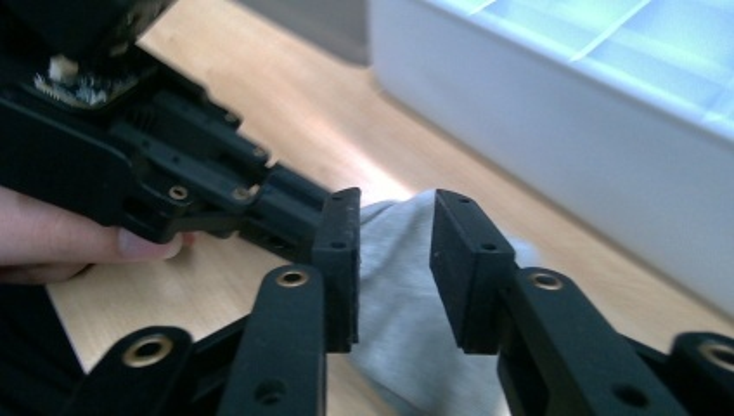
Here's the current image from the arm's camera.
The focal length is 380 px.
> Is it more than 30 cm from the camera to the sock near x=399, y=345? Yes or no?
no
> Of point x=618, y=108 and point x=345, y=181, which one is farther from the camera?
point x=345, y=181
> Can you tell how far point x=409, y=318 is from the camera?
15.8 cm
> what is the distance from camera to point x=632, y=253 minus the distance to point x=33, y=144
7.2 cm
> From the camera, how far is point x=470, y=91?
19.1 cm
> Please tell me the depth of point x=585, y=252 as seen from the camera.
18.3 cm
